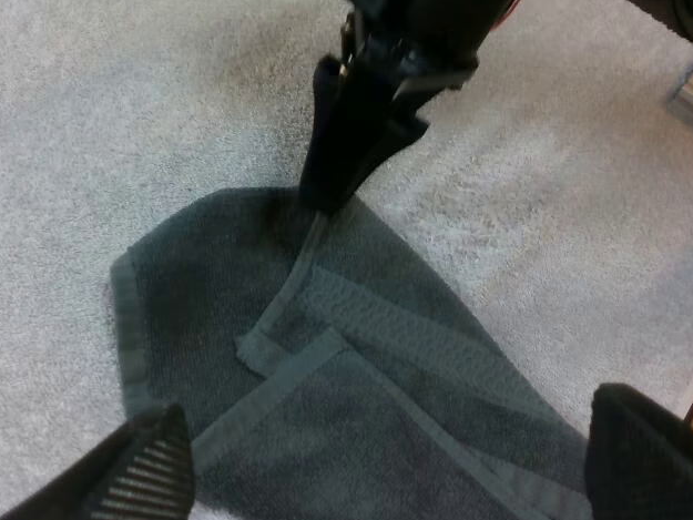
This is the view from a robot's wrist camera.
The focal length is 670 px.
1. The spot at <140, 368> — depth, in centimetres? Number only.
34.9
2. Please report the distance between the lens and the towel at <358, 417>. Use centimetres. Number only.
35.5
3. Depth to the spot at <252, 195>, please. Use centimetres. Number only.
41.1
